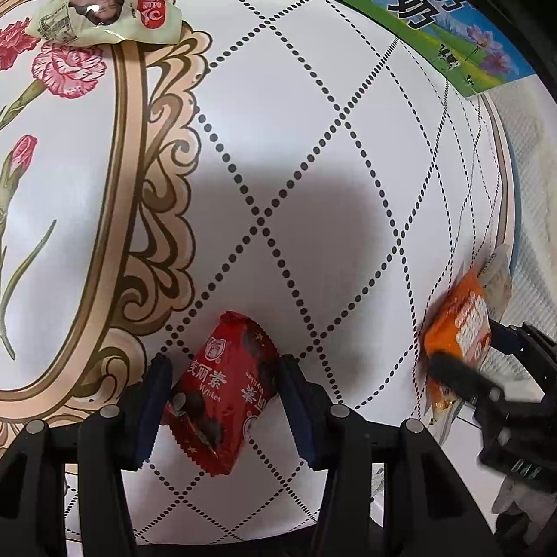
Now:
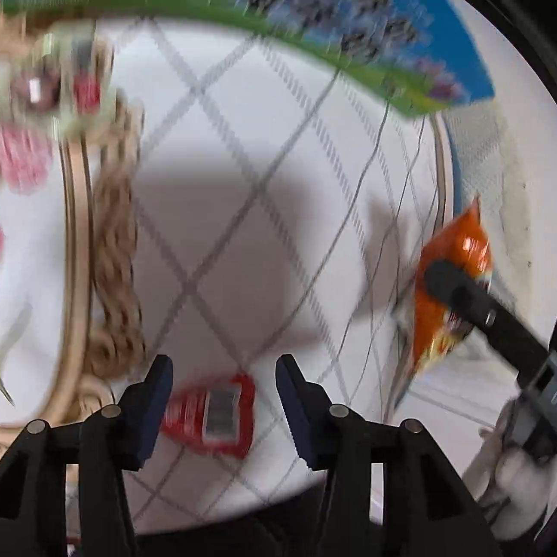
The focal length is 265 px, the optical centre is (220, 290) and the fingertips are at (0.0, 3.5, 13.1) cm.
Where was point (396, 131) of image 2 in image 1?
[459, 102]
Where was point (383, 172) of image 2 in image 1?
[455, 137]
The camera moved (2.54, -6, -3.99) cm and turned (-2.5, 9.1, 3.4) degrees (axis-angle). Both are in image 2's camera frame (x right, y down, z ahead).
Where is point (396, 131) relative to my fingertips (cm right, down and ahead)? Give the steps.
Same point in image 1: (459, 102)
Lens distortion: too large to triangulate
Estimated depth ≈ 16.3 cm
Right of the camera ≈ 15.6 cm
Down from the camera ≈ -14.1 cm
Offset = (right, down, depth) - fingertips = (15.6, -14.1, 16.3) - (0.0, 3.5, 13.1) = (15.6, -17.6, 3.2) cm
Between the fingers? no
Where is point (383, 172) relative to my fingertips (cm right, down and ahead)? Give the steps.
Same point in image 1: (455, 137)
Lens distortion: too large to triangulate
Estimated depth ≈ 16.2 cm
Right of the camera ≈ 12.6 cm
Down from the camera ≈ -9.2 cm
Offset = (right, down, depth) - fingertips = (12.6, -9.2, 16.2) - (0.0, 3.5, 13.1) = (12.6, -12.7, 3.1) cm
Between the fingers? no
